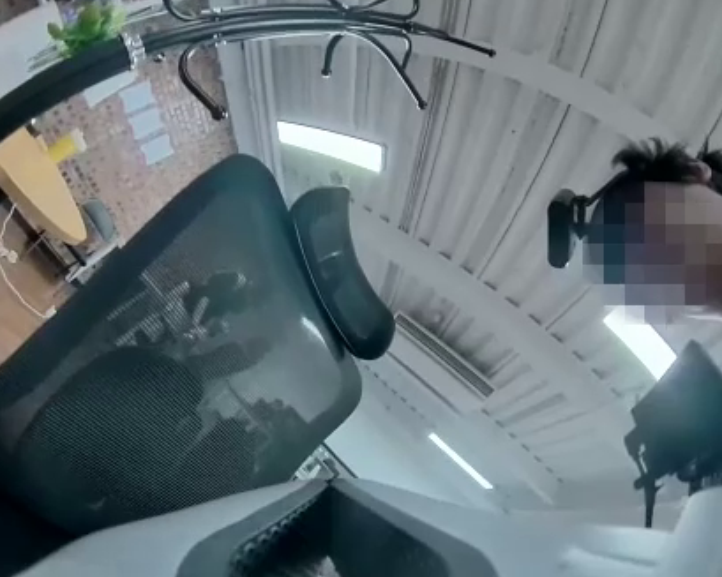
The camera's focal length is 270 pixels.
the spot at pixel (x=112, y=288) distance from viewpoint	0.20 m
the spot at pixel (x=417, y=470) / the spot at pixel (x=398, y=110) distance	4.42 m
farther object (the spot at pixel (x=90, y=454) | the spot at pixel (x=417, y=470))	The spot at pixel (x=417, y=470)
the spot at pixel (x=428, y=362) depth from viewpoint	2.95 m
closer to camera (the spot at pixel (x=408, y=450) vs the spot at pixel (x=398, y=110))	The spot at pixel (x=398, y=110)
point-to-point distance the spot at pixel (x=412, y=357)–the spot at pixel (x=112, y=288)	3.15 m
